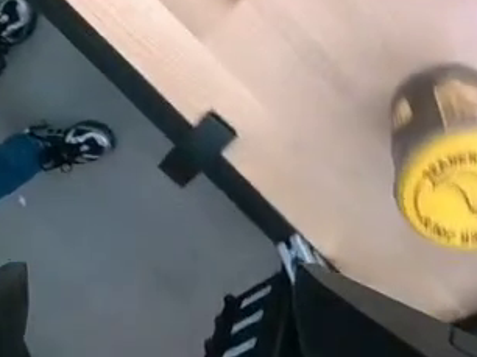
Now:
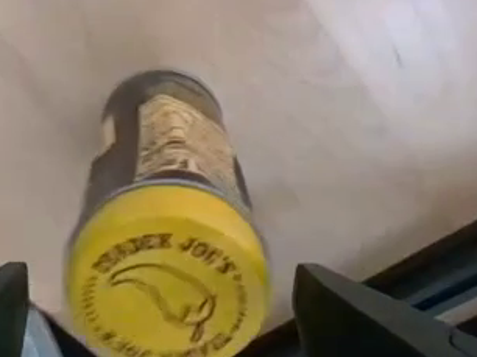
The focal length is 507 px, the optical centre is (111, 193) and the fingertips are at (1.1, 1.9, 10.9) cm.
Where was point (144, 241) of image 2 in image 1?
[458, 158]
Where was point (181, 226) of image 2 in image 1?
out of view
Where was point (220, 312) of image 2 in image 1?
out of view
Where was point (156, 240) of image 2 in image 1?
[466, 158]
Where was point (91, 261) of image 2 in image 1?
[420, 172]
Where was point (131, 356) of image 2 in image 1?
[444, 236]
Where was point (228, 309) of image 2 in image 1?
out of view
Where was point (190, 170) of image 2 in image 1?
out of view
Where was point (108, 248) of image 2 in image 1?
[433, 163]
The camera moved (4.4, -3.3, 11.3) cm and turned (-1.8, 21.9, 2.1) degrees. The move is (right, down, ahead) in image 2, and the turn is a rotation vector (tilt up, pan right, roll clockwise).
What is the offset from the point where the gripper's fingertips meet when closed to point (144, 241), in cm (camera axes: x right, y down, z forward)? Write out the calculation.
In image 1: (458, 158)
Lens distortion: small
Corrected for the turn = (458, 158) rotated by (1.8, -21.9, -2.1) degrees = (222, 141)
Disparity in y = 141 - 241 = -100 px
Pixels from centre = 141 - 193 = -52 px
Depth = (focal length * move down - pixels from centre * move ahead) / disparity = (507 * (-3.3) - (-52) * 11.3) / (-100) = (-1673.1 - (-587.6)) / (-100) = -1085.5 / (-100) = 10.9 cm
Right of the camera = (x - centre x) * depth / focal length = (144 - 111) * 10.9 / 507 = 0.7 cm
Down from the camera = (y - centre y) * depth / focal length = (241 - 193) * 10.9 / 507 = 1.0 cm
Offset = (right, down, depth) - fingertips = (0.7, 1.0, 10.9) - (1.1, 1.9, 10.9) = (-0.4, -0.9, 0.0) cm
Between the fingers? yes
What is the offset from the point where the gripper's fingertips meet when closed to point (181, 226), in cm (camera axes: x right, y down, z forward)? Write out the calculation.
In image 1: out of view, so can't triangulate
Depth by eye ≈ 11.0 cm
Right of the camera = (x - centre x) * depth / focal length = (181 - 111) * 11.0 / 507 = 1.5 cm
Down from the camera = (y - centre y) * depth / focal length = (226 - 193) * 11.0 / 507 = 0.7 cm
Offset = (right, down, depth) - fingertips = (1.5, 0.7, 11.0) - (1.1, 1.9, 10.9) = (0.4, -1.2, 0.1) cm
Between the fingers? maybe
